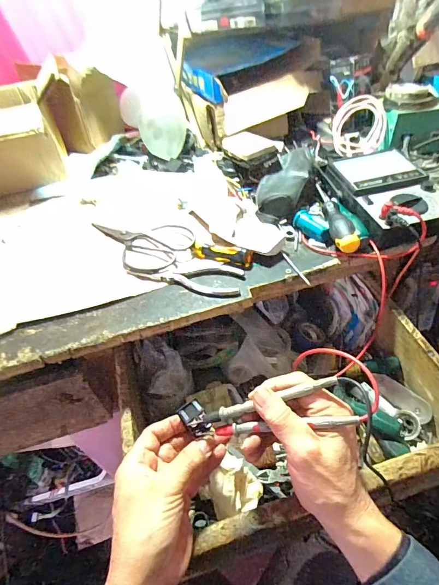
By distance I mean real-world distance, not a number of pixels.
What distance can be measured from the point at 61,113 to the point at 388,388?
0.755 meters

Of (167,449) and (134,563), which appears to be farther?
(167,449)

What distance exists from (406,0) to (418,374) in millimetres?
618

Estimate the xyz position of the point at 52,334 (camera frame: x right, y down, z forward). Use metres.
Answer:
(-0.195, 0.049, 0.402)

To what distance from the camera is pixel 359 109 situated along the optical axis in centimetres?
59.9

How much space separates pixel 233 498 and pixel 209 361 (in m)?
0.194

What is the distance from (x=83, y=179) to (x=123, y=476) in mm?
551

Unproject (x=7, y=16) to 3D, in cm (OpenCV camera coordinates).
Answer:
(-40.1, -52.4, 65.5)

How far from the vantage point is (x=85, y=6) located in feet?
2.370

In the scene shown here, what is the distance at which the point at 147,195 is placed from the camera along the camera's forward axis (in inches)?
23.99

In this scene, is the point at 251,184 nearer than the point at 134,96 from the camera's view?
Yes

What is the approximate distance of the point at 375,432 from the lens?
1.429 ft

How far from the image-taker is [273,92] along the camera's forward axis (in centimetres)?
62.9

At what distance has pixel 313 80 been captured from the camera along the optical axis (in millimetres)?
644

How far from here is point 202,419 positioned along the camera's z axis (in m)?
0.335

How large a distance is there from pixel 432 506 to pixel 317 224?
0.654 metres

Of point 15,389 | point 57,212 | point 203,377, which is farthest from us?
point 57,212

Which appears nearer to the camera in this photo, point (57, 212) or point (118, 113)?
point (57, 212)

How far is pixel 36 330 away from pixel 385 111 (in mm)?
628

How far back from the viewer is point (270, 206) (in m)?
0.489

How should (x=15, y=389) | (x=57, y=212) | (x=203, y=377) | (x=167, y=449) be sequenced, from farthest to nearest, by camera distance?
(x=57, y=212) → (x=203, y=377) → (x=15, y=389) → (x=167, y=449)

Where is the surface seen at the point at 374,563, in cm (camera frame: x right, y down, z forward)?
(12.1, 21.1, 26.9)

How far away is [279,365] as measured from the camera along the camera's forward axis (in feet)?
1.680
